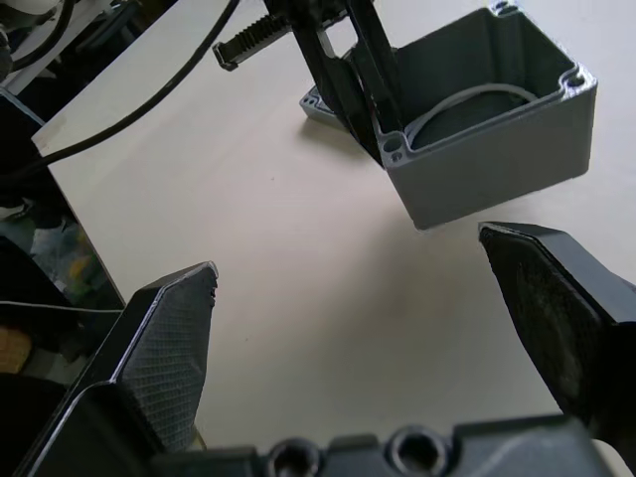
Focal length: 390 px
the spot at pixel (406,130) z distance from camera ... 17.6 cm
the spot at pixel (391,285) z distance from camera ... 20.0 cm
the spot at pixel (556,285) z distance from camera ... 6.9 cm
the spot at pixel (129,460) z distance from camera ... 6.4 cm
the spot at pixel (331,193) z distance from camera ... 25.3 cm
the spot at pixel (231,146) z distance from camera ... 32.9 cm
